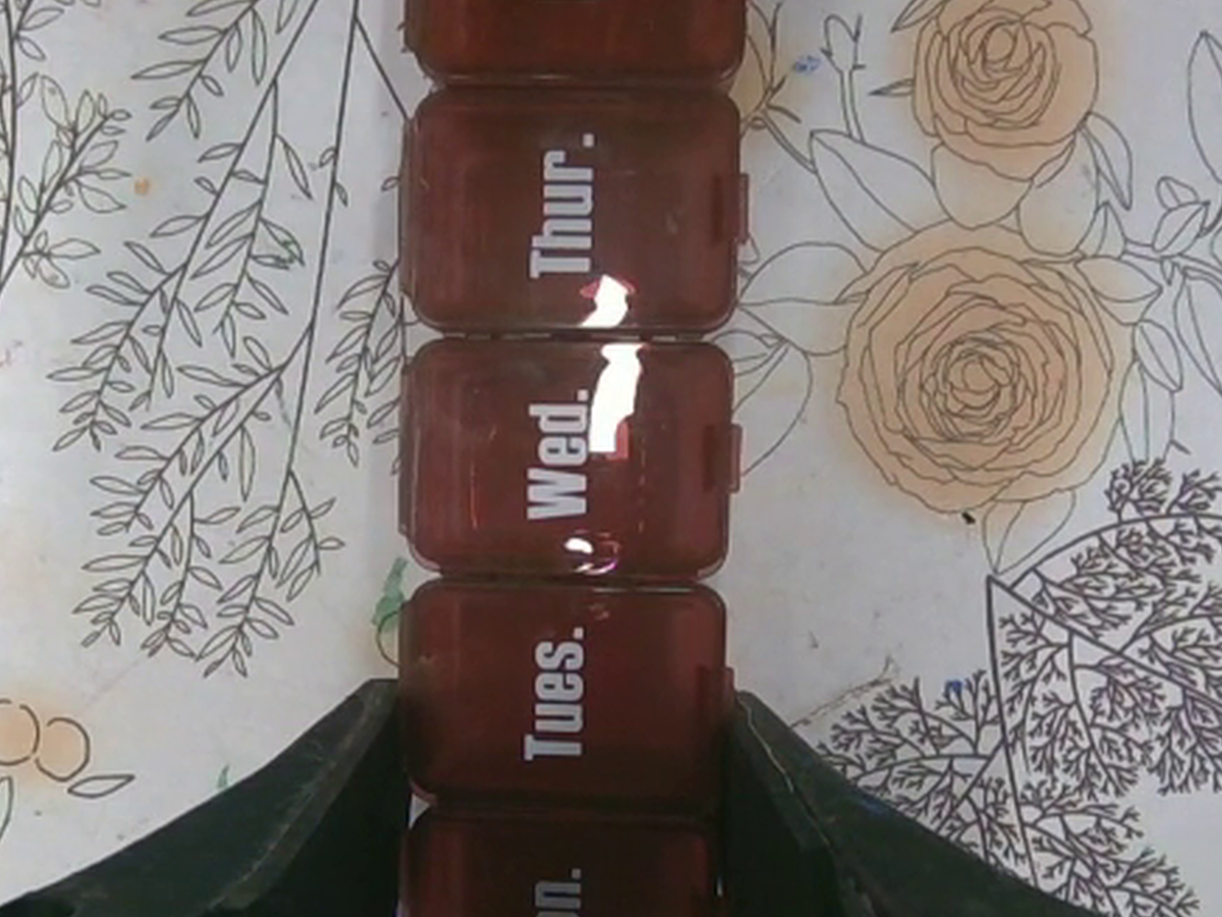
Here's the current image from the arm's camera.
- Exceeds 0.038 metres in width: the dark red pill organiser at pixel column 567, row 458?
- No
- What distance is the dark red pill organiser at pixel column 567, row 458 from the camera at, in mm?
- Close to 129 millimetres.
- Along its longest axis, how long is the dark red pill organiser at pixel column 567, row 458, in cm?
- Best guess, 4.0 centimetres.
